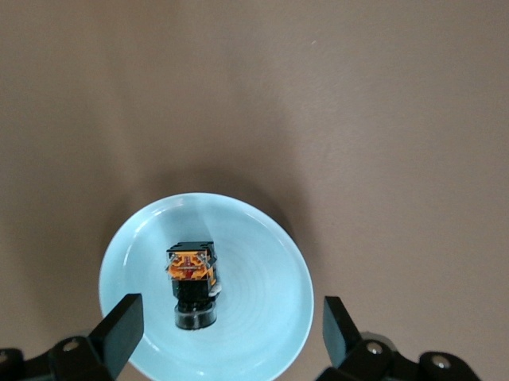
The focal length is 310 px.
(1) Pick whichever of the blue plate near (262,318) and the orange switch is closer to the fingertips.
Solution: the orange switch
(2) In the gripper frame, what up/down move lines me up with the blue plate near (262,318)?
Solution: down: 6.5 cm
